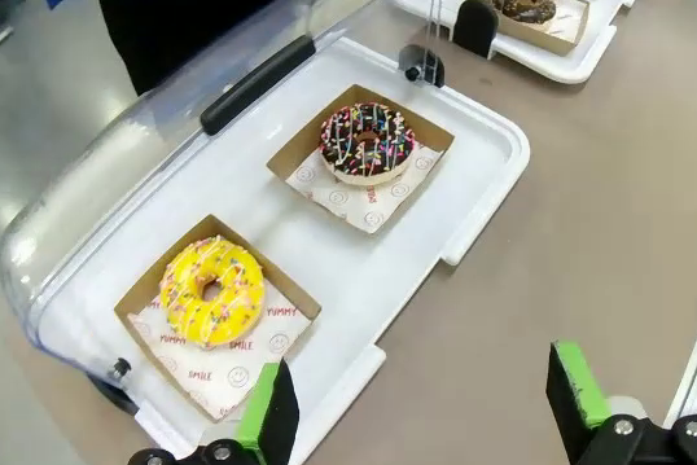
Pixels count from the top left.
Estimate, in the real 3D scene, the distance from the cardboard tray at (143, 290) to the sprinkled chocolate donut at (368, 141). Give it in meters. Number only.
0.255
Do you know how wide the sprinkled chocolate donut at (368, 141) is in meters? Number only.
0.091
